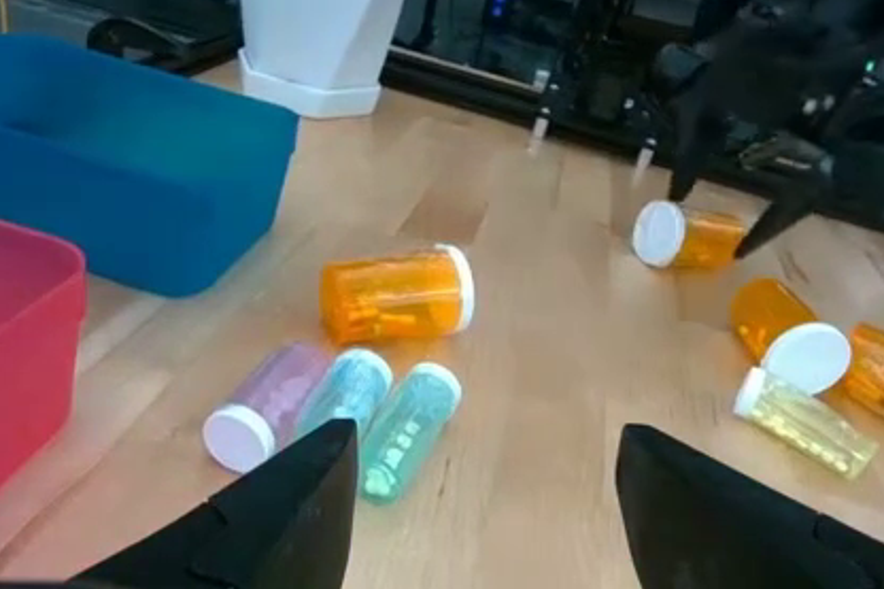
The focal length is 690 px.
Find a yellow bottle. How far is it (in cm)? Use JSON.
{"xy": [404, 296], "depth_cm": 33.4}
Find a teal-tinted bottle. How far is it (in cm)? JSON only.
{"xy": [413, 415], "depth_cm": 28.4}
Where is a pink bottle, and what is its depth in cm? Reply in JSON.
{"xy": [247, 426], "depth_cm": 25.3}
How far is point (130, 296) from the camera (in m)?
0.34
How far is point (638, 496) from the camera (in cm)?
9.6
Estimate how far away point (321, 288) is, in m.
0.35
